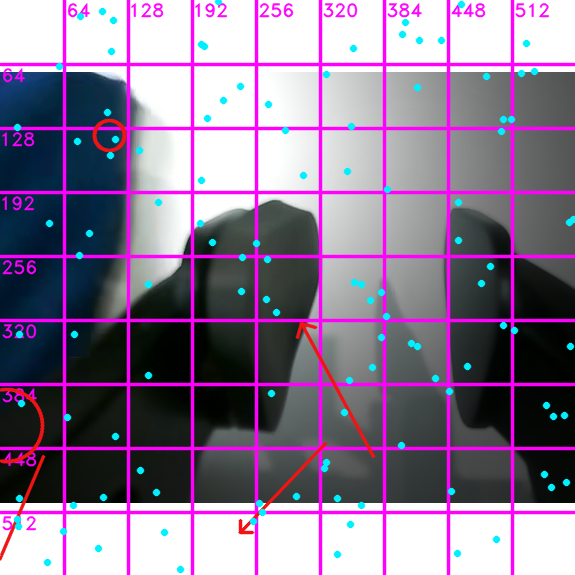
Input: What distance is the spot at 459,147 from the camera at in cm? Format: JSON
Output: {"result_cm": 19.2}
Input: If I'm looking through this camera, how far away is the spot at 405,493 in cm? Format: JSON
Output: {"result_cm": 19.8}
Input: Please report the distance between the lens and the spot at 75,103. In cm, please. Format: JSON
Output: {"result_cm": 20.2}
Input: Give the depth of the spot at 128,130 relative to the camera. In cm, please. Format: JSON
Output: {"result_cm": 21.7}
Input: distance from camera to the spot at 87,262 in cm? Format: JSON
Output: {"result_cm": 20.9}
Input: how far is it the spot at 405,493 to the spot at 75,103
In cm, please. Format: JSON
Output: {"result_cm": 18.9}
